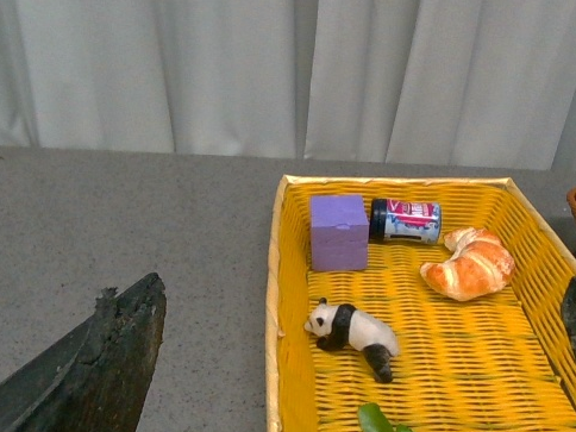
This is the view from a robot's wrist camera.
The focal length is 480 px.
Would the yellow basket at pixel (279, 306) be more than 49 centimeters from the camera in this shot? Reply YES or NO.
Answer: NO
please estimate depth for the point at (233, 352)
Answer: approx. 42.8 centimeters
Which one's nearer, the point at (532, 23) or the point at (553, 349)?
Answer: the point at (553, 349)
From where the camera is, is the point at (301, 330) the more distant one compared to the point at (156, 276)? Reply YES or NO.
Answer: YES
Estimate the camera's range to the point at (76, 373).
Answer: approx. 7.2 centimeters
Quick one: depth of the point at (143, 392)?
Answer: approx. 9.2 centimeters
